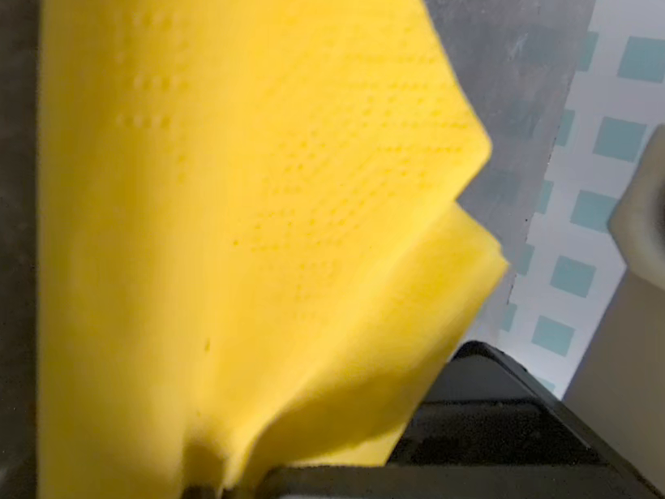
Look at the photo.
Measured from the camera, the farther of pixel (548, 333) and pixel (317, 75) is pixel (548, 333).
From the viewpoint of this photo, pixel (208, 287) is 3.0 inches away.
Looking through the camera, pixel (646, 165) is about 5.4 inches away.
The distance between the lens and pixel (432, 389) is 5.7 inches.
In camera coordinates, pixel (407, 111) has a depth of 3.5 inches.
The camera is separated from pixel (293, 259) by 3.5 inches.
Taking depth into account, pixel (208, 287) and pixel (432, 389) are 3.3 inches apart.
